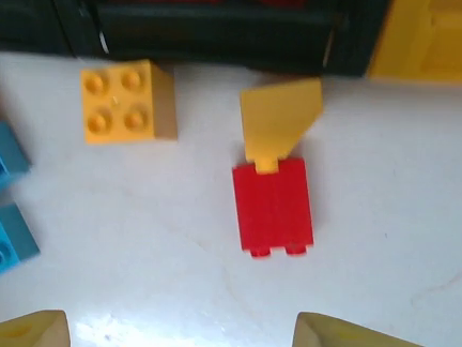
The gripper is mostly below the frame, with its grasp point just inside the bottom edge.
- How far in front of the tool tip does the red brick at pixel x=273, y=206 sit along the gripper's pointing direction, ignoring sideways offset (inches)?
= 4
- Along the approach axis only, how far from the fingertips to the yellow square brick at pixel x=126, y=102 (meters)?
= 0.10
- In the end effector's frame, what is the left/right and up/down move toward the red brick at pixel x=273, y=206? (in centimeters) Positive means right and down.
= (4, 2)
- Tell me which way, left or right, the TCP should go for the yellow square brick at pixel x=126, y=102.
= left
